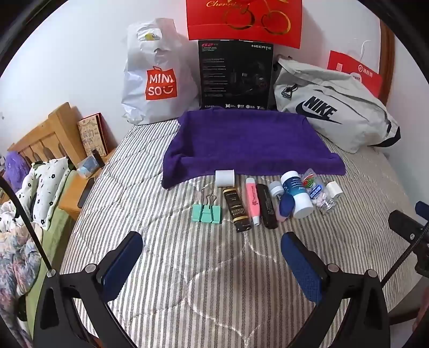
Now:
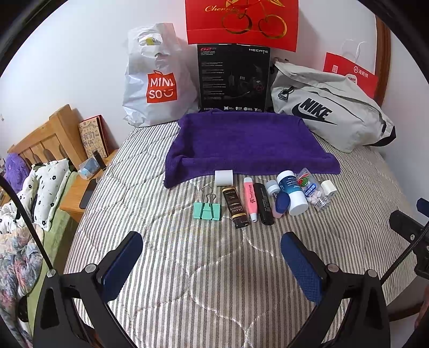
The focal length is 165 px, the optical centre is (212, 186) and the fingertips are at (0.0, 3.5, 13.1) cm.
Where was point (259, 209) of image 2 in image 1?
[261, 212]
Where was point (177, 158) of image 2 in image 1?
[176, 157]
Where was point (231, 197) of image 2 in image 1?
[232, 199]
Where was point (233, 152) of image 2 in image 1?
[234, 152]
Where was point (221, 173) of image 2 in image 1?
[221, 173]
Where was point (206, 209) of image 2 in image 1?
[205, 211]
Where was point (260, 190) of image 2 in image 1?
[263, 191]
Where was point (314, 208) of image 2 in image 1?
[319, 211]
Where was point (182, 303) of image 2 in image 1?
[179, 310]
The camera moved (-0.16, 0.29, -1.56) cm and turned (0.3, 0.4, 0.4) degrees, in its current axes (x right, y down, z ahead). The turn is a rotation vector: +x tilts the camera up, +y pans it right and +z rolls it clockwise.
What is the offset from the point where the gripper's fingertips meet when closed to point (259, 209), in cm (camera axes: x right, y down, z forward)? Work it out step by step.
Same point in image 1: (261, 212)
Lens distortion: small
Corrected for the turn = (261, 212) rotated by (-0.3, -0.4, -0.4) degrees = (260, 212)
Shift in y = 212 − 209 = 3 px, too small to triangulate
Estimated depth ≈ 25.2 cm
Right of the camera ≈ 7.4 cm
Down from the camera ≈ 3.8 cm
Offset = (right, down, depth) − fingertips = (7.4, 3.8, 25.2) − (0.0, 3.5, 13.1) = (7.4, 0.3, 12.1) cm
Would the fingertips close on that exact spot? no
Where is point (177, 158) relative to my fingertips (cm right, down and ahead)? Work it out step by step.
Same point in image 1: (176, 157)
Lens distortion: small
Corrected for the turn = (176, 157) rotated by (-0.3, -0.4, -0.4) degrees = (175, 158)
Shift in x = 175 − 177 = -2 px, too small to triangulate
Estimated depth ≈ 29.1 cm
Right of the camera = (x − centre x) × depth ÷ focal length = (177 − 212) × 29.1 ÷ 165 = -6.2 cm
Down from the camera = (y − centre y) × depth ÷ focal length = (158 − 186) × 29.1 ÷ 165 = -4.9 cm
Offset = (right, down, depth) − fingertips = (-6.2, -4.9, 29.1) − (0.0, 3.5, 13.1) = (-6.2, -8.4, 16.0) cm
Would the fingertips close on that exact spot? no
